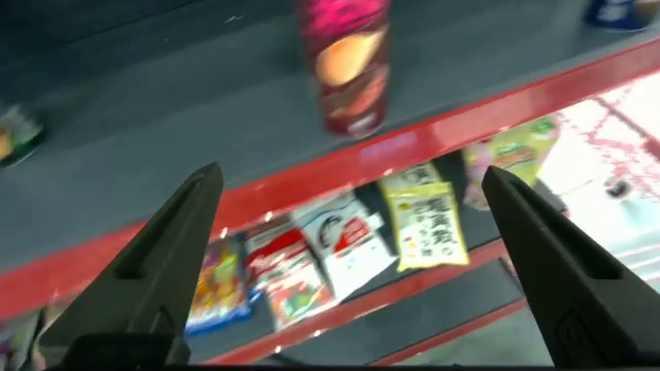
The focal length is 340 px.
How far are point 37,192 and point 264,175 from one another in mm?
247

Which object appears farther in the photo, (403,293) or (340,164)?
(403,293)

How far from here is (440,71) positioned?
35.2 cm

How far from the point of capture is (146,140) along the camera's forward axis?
0.371 meters

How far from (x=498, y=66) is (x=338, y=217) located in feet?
1.397

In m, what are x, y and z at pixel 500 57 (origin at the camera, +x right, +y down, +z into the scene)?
(0.179, -0.142, 0.352)

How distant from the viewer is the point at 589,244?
3.48 inches

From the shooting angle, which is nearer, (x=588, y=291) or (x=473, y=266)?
(x=588, y=291)

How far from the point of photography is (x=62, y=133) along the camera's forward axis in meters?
0.408

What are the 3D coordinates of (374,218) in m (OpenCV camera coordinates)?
(0.095, 0.053, 0.705)

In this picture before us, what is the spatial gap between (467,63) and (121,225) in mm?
372

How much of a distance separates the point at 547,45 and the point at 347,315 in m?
0.533

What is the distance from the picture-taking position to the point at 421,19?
0.426 metres

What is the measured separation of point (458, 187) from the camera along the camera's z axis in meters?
0.756

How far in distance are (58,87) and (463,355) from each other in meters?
1.136

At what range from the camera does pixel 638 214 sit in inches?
45.93

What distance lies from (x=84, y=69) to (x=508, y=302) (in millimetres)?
1116

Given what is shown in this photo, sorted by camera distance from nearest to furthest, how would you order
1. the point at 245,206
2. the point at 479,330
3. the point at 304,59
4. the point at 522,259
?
the point at 522,259 < the point at 245,206 < the point at 304,59 < the point at 479,330

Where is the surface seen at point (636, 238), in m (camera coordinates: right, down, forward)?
(1.035, 0.150, 1.141)

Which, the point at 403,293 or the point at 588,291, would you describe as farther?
the point at 403,293

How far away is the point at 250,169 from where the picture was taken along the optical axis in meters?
0.313

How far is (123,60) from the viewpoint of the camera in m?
0.476

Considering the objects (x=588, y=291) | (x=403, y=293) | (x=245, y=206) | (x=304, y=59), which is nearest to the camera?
(x=588, y=291)
